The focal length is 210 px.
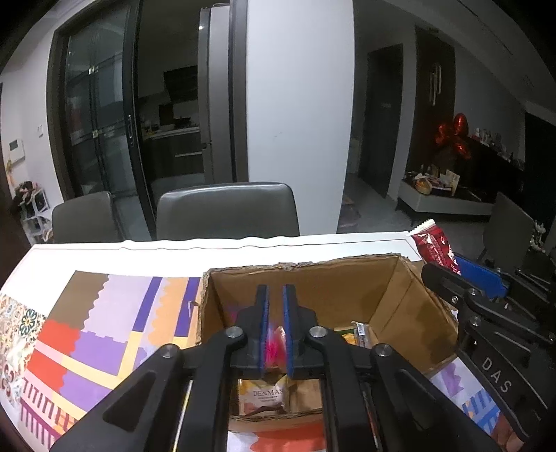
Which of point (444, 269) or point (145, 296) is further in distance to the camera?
point (145, 296)

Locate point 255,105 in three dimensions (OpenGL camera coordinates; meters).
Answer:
(-0.106, 0.692, -0.982)

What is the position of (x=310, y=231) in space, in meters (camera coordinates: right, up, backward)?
(0.245, 0.036, -1.468)

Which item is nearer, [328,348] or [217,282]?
[328,348]

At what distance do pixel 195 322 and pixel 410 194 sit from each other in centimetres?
234.1

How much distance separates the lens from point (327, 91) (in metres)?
0.954

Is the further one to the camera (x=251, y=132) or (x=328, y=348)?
(x=251, y=132)

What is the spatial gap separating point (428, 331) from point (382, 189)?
9.326ft

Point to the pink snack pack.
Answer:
(273,347)

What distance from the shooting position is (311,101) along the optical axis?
3.235 feet

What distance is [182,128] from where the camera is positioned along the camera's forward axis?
282.2cm

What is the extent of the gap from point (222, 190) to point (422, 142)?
237.1 centimetres

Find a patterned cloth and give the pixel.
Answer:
(97, 327)

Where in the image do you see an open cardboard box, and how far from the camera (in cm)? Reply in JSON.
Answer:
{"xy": [400, 285], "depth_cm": 23.5}

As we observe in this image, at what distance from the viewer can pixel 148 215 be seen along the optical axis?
1.377m

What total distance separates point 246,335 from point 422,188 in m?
2.299

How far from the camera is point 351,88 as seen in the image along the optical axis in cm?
94.0

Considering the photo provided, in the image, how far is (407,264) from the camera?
0.729 ft

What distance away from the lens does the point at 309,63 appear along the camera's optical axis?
853mm

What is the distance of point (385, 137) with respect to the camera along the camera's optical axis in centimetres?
235.9
